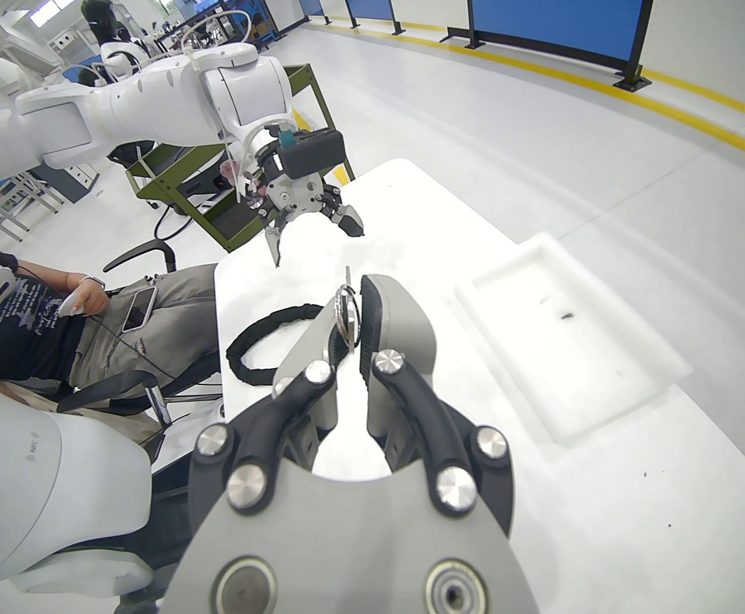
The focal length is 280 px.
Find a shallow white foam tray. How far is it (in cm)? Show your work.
Position in the image: (578, 352)
Edges: (517, 248), (626, 410)
Apparent span = √((626 − 517)² + (410 − 248)²) = 195 px
Physical span ≈ 24.9 cm
Depth = focal length × physical span ÷ apparent span = 280 × 24.9 ÷ 195 = 35.8 cm
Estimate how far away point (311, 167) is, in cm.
29.7
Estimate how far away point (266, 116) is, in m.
0.36
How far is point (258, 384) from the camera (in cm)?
48.4
